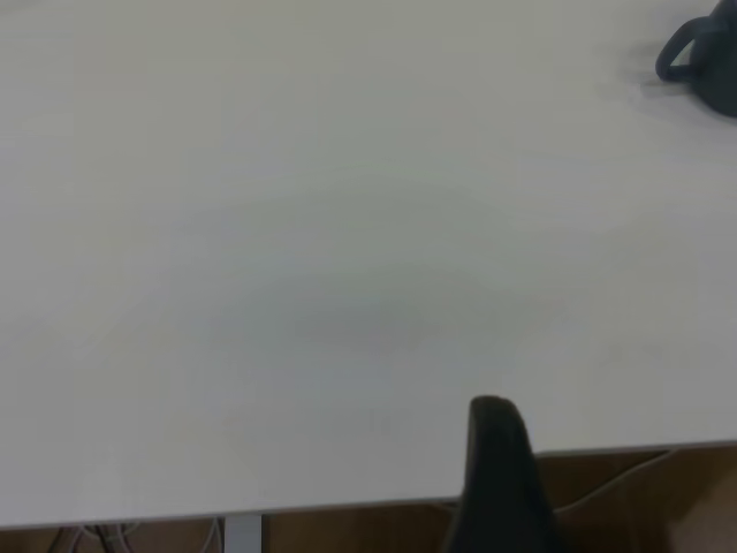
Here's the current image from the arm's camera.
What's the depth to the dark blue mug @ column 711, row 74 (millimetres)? 551mm.
